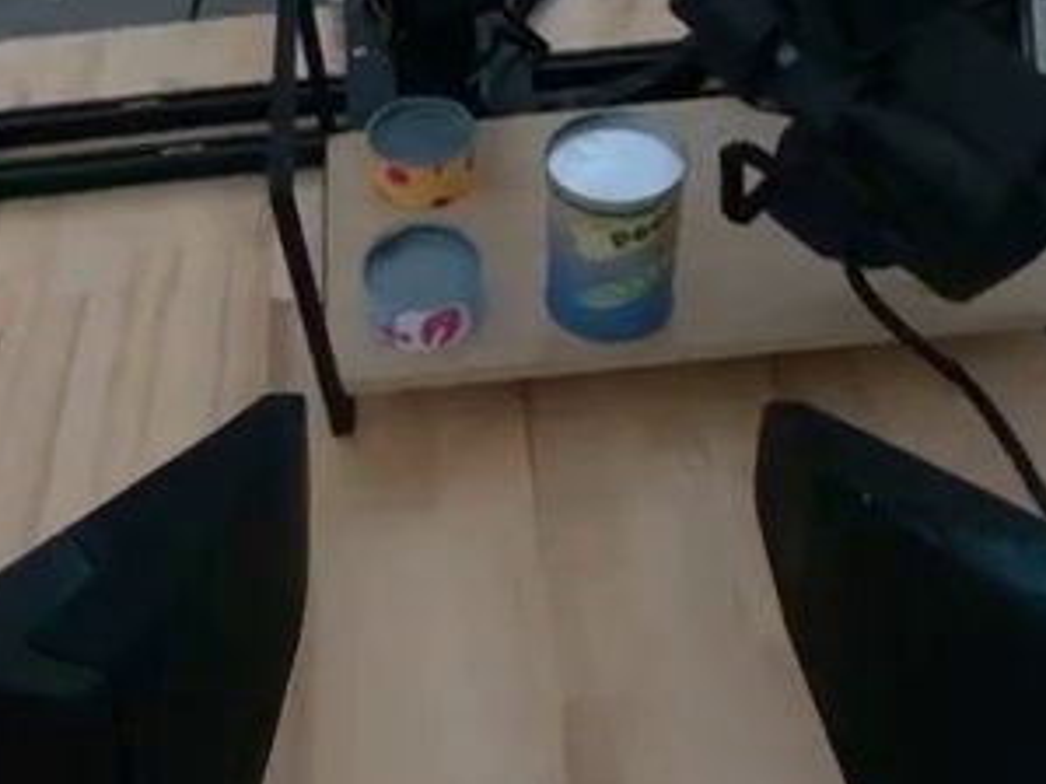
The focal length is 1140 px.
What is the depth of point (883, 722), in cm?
8.4
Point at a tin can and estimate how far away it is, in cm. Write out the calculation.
Location: (421, 134)
Edge pixels: (372, 152), (474, 152)
Span in the image = 474 - 372 = 102 px
Actual span ≈ 5.8 cm
Distance = focal length × actual span / span in the image = 1140 × 5.8 / 102 = 64.8 cm
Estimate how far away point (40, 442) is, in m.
0.619
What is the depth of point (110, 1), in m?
2.493
